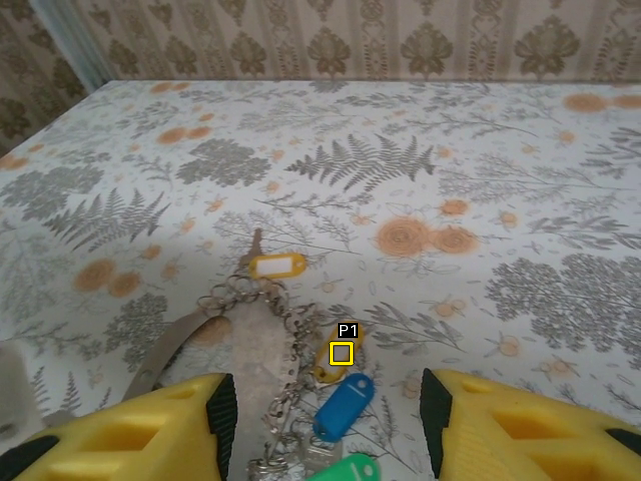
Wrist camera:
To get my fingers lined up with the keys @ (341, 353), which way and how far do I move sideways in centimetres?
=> 1.2 cm to the right
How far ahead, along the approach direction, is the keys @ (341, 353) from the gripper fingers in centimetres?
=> approximately 14.2 cm
